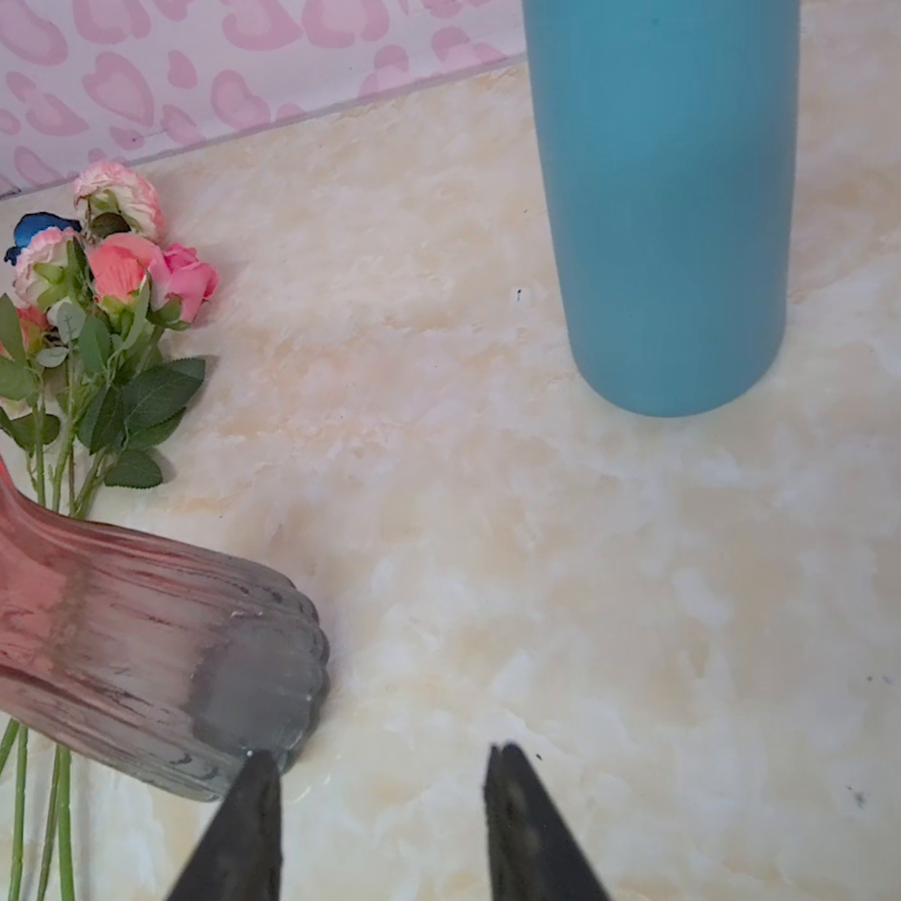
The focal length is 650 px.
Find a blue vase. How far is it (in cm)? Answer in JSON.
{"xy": [664, 4], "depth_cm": 16.7}
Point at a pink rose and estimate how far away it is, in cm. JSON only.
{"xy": [124, 256], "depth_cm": 50.0}
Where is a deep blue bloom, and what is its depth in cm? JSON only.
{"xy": [40, 221], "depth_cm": 56.3}
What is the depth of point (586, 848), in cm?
25.4
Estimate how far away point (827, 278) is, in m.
0.323
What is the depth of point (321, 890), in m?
0.285
